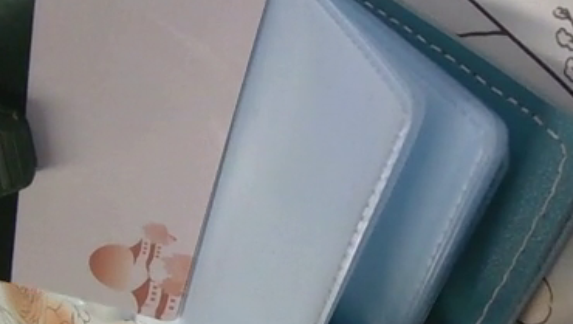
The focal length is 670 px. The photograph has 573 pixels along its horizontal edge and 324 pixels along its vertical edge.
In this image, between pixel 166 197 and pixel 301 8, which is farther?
pixel 166 197

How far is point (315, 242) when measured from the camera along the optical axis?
10.0cm

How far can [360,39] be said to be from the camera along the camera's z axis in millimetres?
92

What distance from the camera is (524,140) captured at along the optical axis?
80mm

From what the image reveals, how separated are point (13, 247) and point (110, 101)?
43mm

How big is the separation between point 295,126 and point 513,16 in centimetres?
3.8

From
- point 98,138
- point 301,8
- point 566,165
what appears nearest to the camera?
point 566,165

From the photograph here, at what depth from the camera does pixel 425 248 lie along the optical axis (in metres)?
0.086

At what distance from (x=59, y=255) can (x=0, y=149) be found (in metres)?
0.030

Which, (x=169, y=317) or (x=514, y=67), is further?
(x=169, y=317)

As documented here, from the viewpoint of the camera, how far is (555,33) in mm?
82

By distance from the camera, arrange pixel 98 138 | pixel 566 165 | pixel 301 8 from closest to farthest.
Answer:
pixel 566 165 < pixel 301 8 < pixel 98 138

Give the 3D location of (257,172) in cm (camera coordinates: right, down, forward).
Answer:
(-0.4, 0.2, 11.8)

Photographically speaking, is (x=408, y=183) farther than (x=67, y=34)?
No

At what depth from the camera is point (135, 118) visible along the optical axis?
13.0 centimetres

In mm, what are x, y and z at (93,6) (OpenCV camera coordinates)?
(-32, -26, 120)

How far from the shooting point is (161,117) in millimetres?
129

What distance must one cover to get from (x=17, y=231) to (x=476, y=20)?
0.343 feet

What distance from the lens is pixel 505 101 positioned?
0.274 feet

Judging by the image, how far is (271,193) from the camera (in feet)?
0.371

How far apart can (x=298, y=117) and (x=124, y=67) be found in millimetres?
37

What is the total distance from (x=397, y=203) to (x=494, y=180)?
0.049ft

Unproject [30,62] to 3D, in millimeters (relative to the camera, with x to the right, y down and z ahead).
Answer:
(-44, -18, 127)
